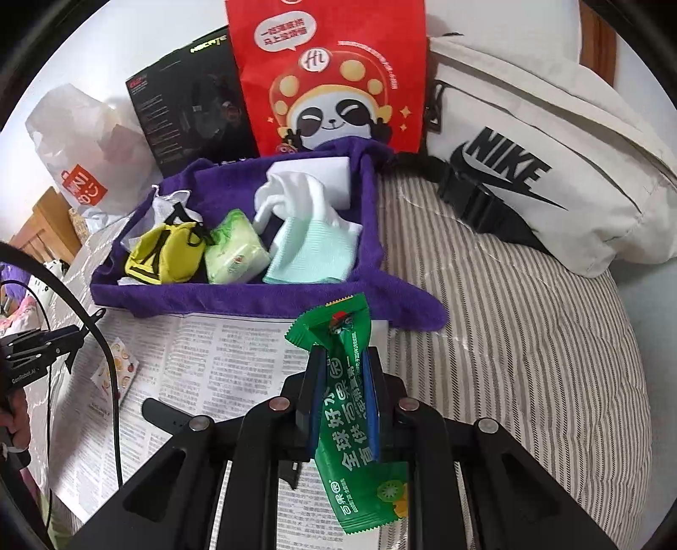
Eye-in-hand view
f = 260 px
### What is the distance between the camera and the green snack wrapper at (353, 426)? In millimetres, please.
104 mm

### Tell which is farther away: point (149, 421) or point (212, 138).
point (212, 138)

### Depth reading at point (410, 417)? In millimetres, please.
70 mm

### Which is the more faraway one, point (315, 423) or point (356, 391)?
point (356, 391)

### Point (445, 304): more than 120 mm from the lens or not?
yes

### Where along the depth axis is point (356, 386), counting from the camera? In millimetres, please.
111 mm

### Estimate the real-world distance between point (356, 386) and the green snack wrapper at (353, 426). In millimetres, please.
19 mm

